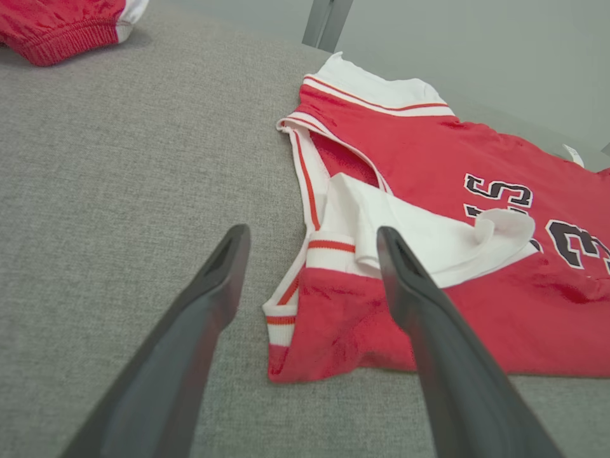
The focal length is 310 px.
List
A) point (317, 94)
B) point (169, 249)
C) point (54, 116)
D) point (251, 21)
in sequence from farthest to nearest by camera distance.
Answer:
point (251, 21), point (317, 94), point (54, 116), point (169, 249)

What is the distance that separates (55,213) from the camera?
0.138 meters

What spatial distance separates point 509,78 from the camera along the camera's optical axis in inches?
29.78

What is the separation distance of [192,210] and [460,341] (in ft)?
0.445

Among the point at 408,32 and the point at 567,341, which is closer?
the point at 567,341

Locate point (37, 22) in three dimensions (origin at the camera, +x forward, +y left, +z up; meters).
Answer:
(0.182, 0.169, 0.131)

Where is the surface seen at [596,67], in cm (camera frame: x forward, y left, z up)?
(74.7, -75.1, 41.6)

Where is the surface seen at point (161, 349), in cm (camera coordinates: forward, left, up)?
(6.5, 3.0, -2.5)

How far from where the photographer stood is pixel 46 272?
124mm

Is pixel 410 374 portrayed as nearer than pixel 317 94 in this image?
Yes

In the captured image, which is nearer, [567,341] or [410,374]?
[410,374]

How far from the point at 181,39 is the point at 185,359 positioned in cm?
29.5

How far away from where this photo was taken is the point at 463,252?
16.9 centimetres

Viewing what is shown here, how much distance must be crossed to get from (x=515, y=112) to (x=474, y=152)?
0.746m

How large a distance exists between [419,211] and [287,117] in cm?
11.1

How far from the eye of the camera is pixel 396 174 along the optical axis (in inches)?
8.75

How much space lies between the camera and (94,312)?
4.83 inches

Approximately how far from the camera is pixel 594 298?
202 mm

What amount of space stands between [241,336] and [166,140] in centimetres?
12.3

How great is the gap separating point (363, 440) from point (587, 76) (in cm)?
107.0

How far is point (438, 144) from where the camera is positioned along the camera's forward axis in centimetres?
26.6

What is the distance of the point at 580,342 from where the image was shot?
0.180 metres

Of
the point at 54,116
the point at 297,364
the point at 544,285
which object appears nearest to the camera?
the point at 297,364
